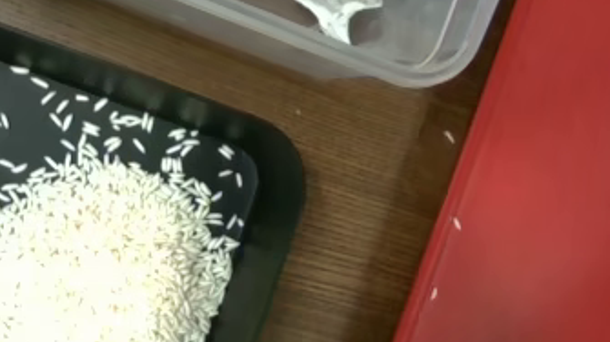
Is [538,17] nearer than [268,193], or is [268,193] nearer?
[268,193]

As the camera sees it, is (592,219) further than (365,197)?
Yes

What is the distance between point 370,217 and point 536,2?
132 mm

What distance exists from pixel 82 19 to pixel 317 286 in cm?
14.9

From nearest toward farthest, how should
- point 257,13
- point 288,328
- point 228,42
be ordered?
1. point 257,13
2. point 228,42
3. point 288,328

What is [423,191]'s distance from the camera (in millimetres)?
276

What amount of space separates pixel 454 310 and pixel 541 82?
11.8 centimetres

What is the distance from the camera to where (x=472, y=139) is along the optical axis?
27.8 cm

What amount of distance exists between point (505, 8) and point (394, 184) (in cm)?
10.0

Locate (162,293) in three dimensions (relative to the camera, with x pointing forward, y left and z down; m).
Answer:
(0.243, 0.059, 0.051)

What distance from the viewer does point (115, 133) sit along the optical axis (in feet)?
0.775

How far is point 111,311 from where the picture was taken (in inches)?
9.37

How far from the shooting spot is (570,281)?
0.973ft

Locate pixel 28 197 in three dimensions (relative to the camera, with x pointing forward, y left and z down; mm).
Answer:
(228, 108, 10)

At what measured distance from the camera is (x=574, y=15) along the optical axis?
0.290 metres

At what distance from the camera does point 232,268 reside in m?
0.251

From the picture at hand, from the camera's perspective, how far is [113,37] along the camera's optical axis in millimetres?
237

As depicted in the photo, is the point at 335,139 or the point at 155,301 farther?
the point at 335,139

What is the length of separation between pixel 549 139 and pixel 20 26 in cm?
24.1

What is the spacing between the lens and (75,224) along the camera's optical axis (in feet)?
0.764

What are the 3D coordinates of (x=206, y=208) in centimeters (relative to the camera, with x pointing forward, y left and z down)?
(24.7, 4.1, 1.6)

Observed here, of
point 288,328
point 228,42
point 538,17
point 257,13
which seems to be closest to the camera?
point 257,13

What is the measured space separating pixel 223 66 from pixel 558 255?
18.8cm
